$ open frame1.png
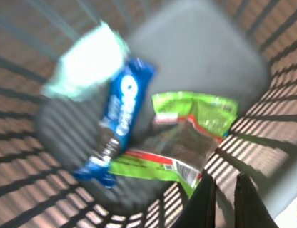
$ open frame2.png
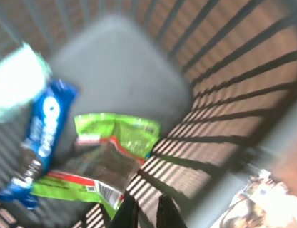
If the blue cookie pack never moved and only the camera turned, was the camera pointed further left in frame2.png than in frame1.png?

no

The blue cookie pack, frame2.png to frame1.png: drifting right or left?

right

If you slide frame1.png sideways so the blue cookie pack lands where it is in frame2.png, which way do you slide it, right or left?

left

